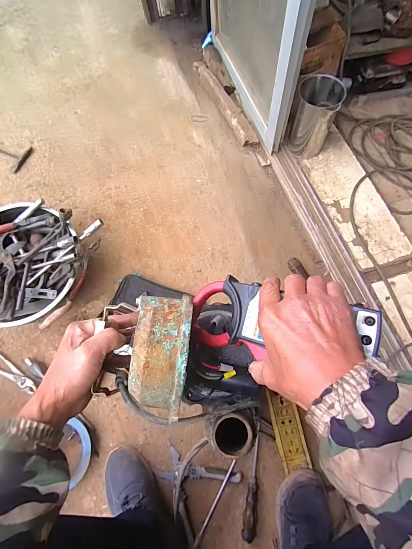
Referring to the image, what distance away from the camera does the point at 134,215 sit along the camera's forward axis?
904 millimetres

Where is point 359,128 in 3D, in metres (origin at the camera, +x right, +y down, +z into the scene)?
(0.589, -0.562, 1.098)

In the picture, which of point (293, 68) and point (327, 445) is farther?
point (293, 68)

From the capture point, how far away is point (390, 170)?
1056mm

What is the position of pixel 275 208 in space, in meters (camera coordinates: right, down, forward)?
(0.232, -0.222, 0.957)

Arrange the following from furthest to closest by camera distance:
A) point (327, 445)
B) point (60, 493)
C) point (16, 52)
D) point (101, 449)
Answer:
1. point (16, 52)
2. point (101, 449)
3. point (60, 493)
4. point (327, 445)

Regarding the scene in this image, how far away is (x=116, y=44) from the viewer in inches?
47.11

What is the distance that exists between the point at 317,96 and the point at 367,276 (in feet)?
1.952

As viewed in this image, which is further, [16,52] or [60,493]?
[16,52]

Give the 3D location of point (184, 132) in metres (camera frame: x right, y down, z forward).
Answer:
(-0.074, -0.500, 1.007)

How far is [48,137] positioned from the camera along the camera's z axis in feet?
3.432

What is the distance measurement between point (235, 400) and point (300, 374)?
201mm

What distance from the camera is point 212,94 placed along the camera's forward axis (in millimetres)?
1110

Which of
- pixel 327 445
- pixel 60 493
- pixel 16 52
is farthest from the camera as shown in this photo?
pixel 16 52

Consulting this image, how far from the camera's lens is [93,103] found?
1087 millimetres

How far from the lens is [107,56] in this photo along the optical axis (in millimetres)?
1182

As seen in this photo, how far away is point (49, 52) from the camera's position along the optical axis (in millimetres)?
1211

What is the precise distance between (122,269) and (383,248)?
0.821 meters

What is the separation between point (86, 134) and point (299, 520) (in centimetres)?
125.6

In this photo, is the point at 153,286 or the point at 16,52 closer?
the point at 153,286

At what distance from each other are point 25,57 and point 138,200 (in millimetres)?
909

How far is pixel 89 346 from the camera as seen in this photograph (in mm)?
315

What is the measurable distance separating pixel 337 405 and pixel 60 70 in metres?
1.498
